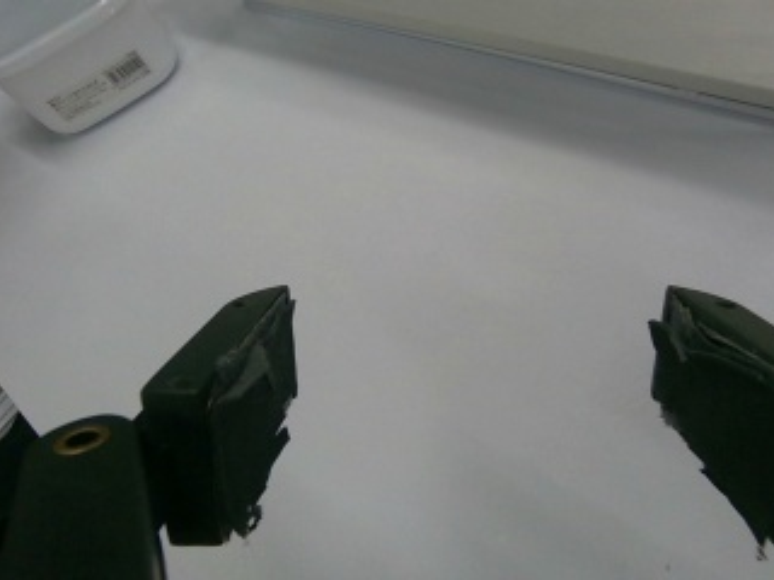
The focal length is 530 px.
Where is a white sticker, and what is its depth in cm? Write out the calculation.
Position in the image: (93, 90)
Opposite edges: (58, 112), (143, 62)
Span in the image = sqrt((143 - 58)^2 + (112 - 62)^2) = 99 px
True span ≈ 6.6 cm
Distance = focal length * true span / span in the image = 530 * 6.6 / 99 = 35.3 cm
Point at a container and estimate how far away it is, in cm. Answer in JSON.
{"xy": [76, 54], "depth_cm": 33.1}
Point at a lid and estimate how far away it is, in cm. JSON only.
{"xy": [18, 30], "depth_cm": 33.6}
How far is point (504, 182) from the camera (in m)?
0.250
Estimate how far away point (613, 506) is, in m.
0.171
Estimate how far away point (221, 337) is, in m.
0.081
